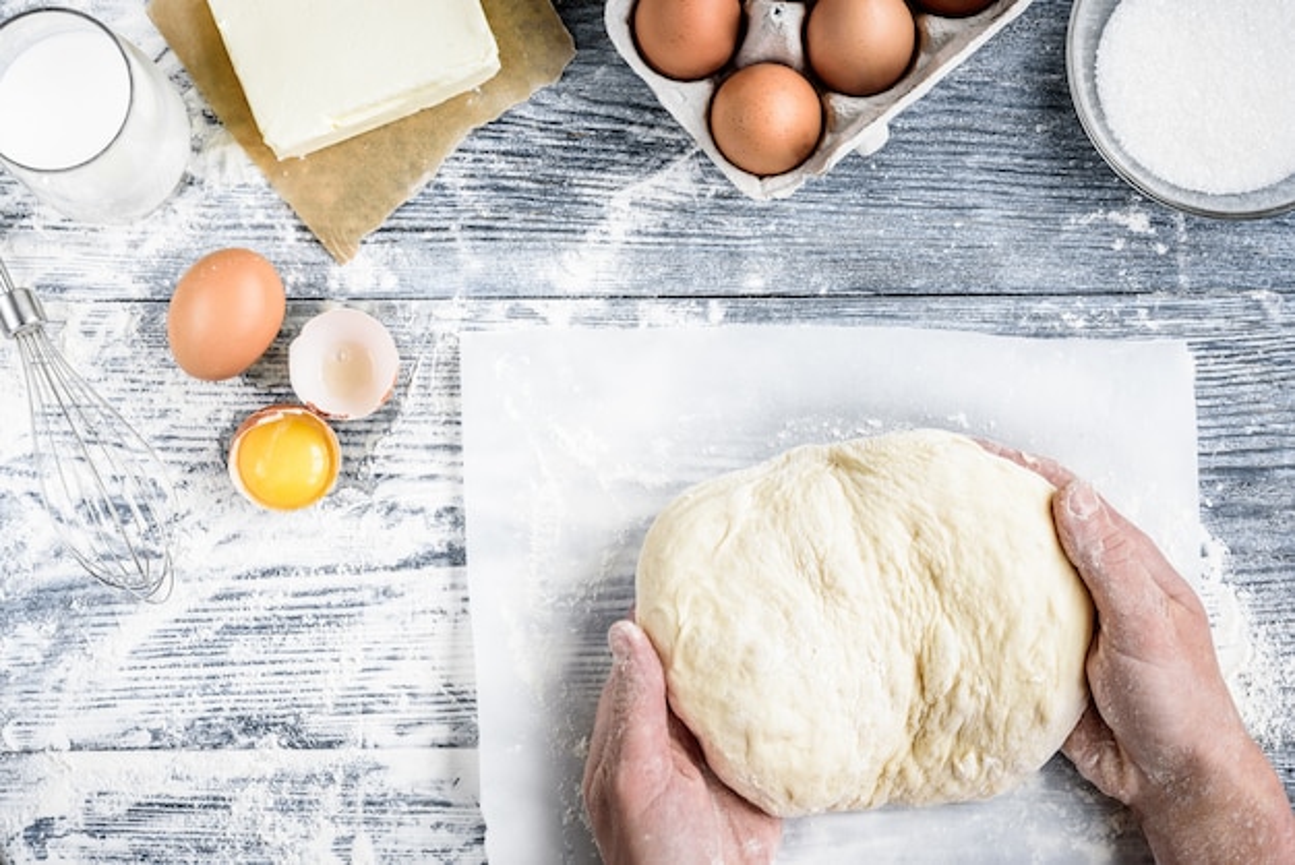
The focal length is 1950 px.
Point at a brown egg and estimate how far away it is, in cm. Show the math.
Pixel: (224, 313)
Endpoints: (189, 373), (259, 255)
Apparent size = sqrt((259 - 189)^2 + (373 - 255)^2) = 137 px
Physical size ≈ 5.7 cm
Depth = focal length * physical size / apparent size = 1950 * 5.7 / 137 = 81.1 cm
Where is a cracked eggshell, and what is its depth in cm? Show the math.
Pixel: (344, 365)
Endpoints: (309, 321), (377, 408)
Apparent size = sqrt((377 - 309)^2 + (408 - 321)^2) = 110 px
Physical size ≈ 4.8 cm
Depth = focal length * physical size / apparent size = 1950 * 4.8 / 110 = 85.1 cm
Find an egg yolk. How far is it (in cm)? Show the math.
Pixel: (288, 460)
Endpoints: (241, 479), (336, 443)
Apparent size = sqrt((336 - 241)^2 + (479 - 443)^2) = 102 px
Physical size ≈ 4.3 cm
Depth = focal length * physical size / apparent size = 1950 * 4.3 / 102 = 82.2 cm
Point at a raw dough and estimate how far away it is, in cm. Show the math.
Pixel: (869, 625)
Endpoints: (638, 609), (1089, 638)
Apparent size = sqrt((1089 - 638)^2 + (638 - 609)^2) = 452 px
Physical size ≈ 18.2 cm
Depth = focal length * physical size / apparent size = 1950 * 18.2 / 452 = 78.5 cm
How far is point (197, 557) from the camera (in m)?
0.859
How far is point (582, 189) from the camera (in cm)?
86.6
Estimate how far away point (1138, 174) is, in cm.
85.0
